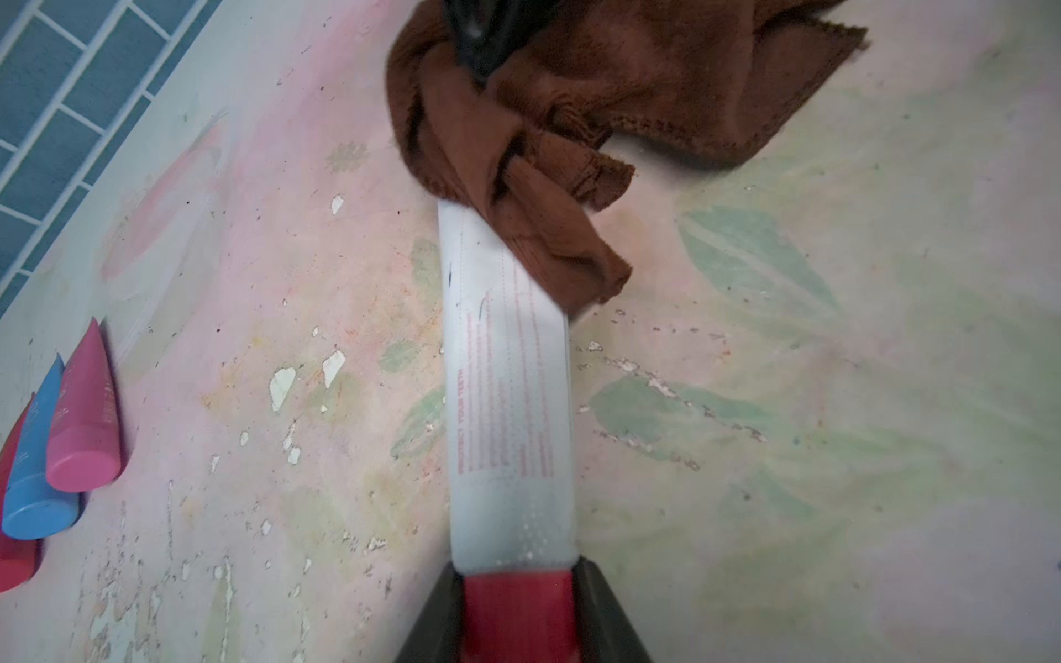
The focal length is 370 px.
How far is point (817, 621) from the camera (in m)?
0.09
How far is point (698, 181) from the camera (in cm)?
12.5
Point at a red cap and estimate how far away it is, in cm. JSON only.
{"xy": [517, 606], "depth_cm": 7.6}
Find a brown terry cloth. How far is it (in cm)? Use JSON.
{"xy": [694, 74], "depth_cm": 11.6}
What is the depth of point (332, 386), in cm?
16.8
